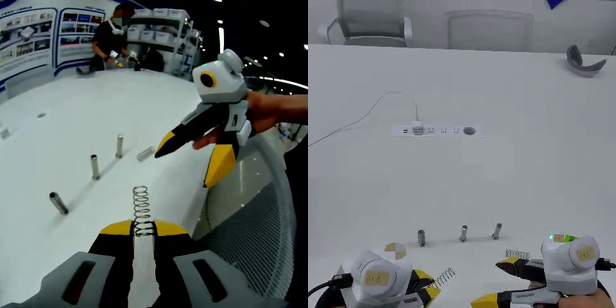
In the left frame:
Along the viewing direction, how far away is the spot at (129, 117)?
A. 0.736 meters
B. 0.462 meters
B. 0.462 meters

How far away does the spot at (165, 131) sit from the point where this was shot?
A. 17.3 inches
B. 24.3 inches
A. 17.3 inches

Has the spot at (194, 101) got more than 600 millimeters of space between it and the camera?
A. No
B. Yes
B. Yes

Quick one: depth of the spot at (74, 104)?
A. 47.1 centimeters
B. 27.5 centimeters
A. 47.1 centimeters

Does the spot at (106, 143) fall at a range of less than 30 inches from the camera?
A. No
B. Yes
B. Yes

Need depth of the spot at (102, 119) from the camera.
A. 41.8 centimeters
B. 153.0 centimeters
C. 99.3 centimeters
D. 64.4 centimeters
A. 41.8 centimeters

